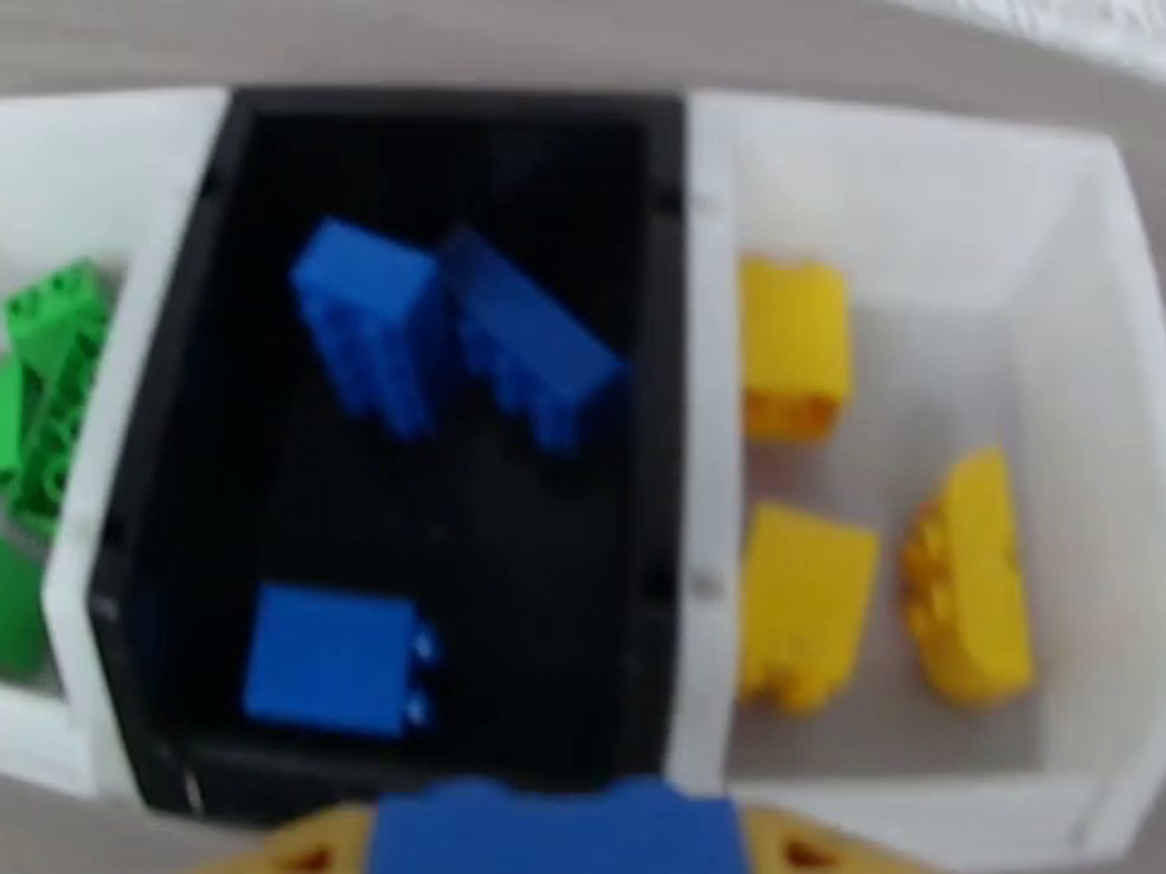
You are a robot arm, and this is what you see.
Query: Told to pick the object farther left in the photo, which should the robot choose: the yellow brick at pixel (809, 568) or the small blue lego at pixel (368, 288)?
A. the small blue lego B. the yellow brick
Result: A.
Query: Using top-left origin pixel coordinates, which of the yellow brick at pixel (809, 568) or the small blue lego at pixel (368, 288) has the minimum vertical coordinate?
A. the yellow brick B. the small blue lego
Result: B.
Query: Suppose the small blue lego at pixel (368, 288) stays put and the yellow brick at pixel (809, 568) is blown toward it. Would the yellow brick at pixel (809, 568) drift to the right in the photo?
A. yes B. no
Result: B.
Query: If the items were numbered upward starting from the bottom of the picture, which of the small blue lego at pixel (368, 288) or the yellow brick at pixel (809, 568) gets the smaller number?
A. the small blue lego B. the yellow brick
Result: B.
